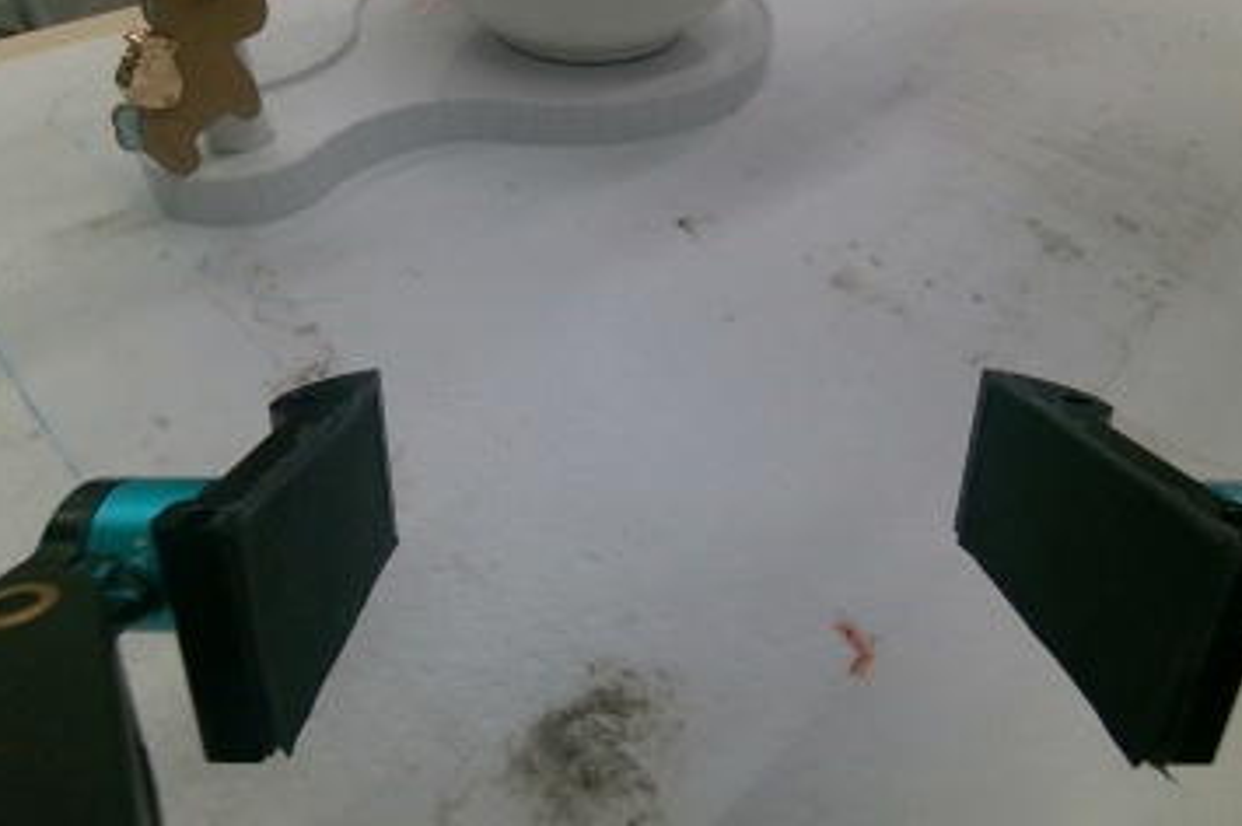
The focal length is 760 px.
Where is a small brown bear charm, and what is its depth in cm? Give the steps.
Pixel: (183, 78)
Edges: (118, 76), (255, 82)
Size in pixels = √((255 - 118)² + (82 - 76)²) = 137 px
Actual size ≈ 3.6 cm
Depth = focal length · actual size / size in pixels = 760 · 3.6 / 137 = 20.0 cm
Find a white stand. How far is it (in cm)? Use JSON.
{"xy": [432, 85], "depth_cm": 26.3}
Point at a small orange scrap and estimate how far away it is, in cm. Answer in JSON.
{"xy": [851, 635], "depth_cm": 14.9}
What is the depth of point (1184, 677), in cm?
6.8
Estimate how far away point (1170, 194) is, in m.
0.263
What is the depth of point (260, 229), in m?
0.229
